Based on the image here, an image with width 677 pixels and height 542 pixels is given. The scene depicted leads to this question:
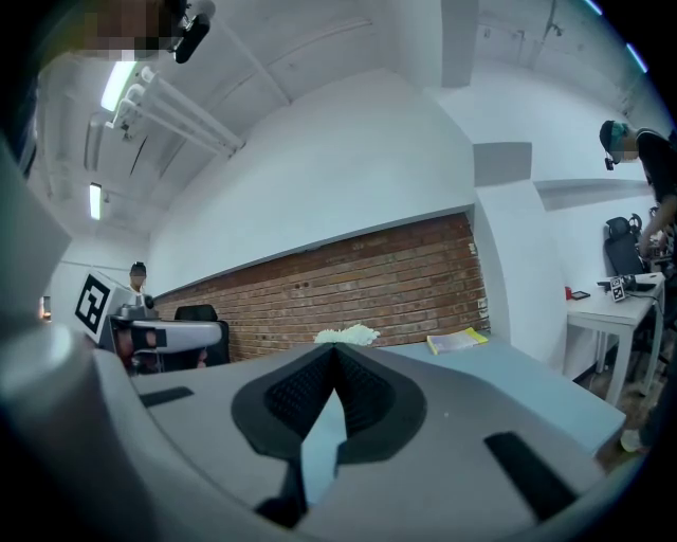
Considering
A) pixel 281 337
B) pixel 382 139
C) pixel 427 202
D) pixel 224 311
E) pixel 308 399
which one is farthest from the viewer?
pixel 224 311

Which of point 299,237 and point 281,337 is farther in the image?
point 281,337

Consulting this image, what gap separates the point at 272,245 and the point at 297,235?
0.21m

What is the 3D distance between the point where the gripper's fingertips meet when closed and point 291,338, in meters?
1.11

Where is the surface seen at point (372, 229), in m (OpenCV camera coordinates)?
(0.200, -0.204, 0.854)

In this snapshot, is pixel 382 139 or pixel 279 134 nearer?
pixel 382 139

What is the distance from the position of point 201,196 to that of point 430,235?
2512 millimetres

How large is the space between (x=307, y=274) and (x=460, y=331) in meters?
0.99

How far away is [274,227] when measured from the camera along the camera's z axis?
41.38 inches

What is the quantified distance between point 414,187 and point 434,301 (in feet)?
2.04

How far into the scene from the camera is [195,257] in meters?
1.46

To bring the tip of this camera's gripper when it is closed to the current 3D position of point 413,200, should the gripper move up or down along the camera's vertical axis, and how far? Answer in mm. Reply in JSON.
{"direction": "up", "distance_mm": 395}

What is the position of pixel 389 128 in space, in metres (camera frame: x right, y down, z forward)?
(0.350, -0.904, 0.830)

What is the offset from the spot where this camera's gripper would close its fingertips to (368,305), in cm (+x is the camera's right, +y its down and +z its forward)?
(19.5, 17.7, 80.3)

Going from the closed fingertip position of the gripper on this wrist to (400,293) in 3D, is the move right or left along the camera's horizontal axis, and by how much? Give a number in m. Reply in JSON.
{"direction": "right", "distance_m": 0.365}

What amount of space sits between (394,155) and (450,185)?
36.9cm

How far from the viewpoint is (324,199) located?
935mm

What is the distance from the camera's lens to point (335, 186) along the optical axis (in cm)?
91.9

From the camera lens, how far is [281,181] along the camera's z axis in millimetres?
1085

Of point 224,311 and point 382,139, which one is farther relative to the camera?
point 224,311

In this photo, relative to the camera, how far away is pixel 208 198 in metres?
1.50

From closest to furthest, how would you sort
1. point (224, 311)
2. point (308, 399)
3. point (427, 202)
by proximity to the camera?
point (308, 399)
point (427, 202)
point (224, 311)

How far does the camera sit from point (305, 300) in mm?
1058

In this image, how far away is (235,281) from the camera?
52.57 inches

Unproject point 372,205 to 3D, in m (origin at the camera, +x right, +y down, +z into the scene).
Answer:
(0.197, -0.327, 0.826)

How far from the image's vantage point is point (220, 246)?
126.9cm

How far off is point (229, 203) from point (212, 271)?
2.179 feet
